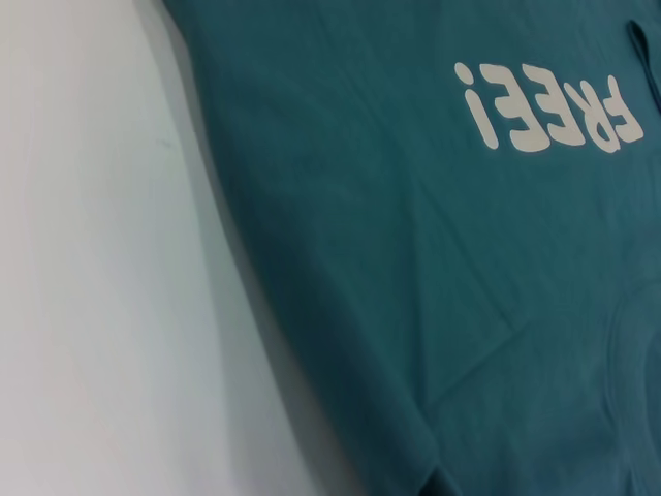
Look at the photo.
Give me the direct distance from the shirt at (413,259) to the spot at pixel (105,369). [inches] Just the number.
4.7
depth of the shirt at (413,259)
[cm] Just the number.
24.0
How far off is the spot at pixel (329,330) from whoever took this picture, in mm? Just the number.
201
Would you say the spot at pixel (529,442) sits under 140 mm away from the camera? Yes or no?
no
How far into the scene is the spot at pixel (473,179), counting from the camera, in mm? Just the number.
285
